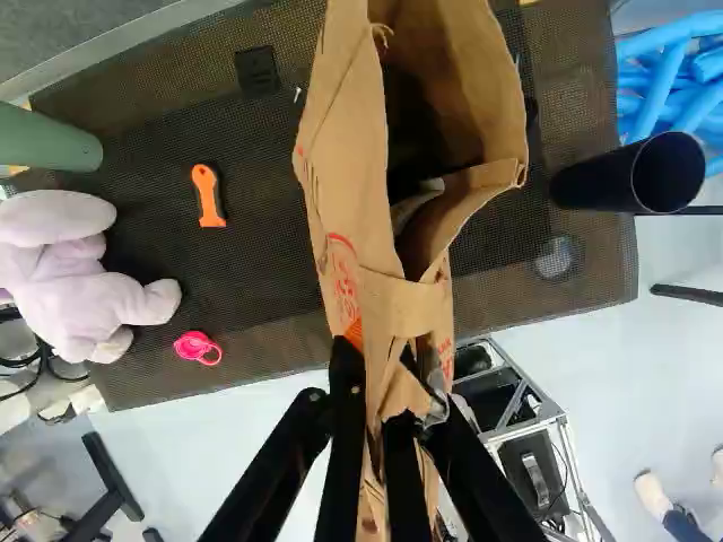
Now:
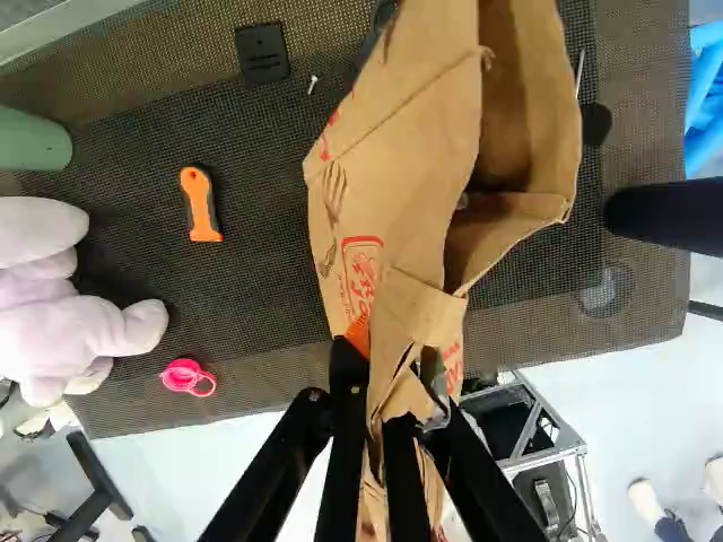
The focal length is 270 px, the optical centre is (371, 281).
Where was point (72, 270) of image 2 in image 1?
[102, 253]
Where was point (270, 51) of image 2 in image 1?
[263, 69]
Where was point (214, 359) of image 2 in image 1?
[221, 330]
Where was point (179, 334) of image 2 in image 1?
[190, 307]
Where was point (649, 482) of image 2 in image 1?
[655, 475]
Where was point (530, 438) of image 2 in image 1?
[514, 412]
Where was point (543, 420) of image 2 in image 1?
[528, 396]
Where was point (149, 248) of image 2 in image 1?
[166, 235]
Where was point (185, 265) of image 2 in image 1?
[196, 249]
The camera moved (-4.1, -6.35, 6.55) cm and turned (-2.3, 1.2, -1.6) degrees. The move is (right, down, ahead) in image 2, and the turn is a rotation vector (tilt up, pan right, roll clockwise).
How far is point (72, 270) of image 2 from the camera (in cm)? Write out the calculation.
Same point in image 1: (102, 253)
Lens distortion: too large to triangulate
Estimated depth ≈ 37.1 cm
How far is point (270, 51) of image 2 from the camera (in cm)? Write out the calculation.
Same point in image 1: (263, 69)
Lens distortion: small
Without the rotation = (263, 69) rotated by (2.3, -1.2, 1.6) degrees = (259, 46)
Disparity in x = 259 − 270 = -11 px
Pixels from centre = 259 − 371 = -112 px
Depth = (focal length × move right − pixels from centre × move ahead) ÷ disparity = (270 × (-4.1) − (-112) × 6.55) ÷ (-11) = (-1107 − (-733.6)) ÷ (-11) = -373.4 ÷ (-11) = 33.9 cm
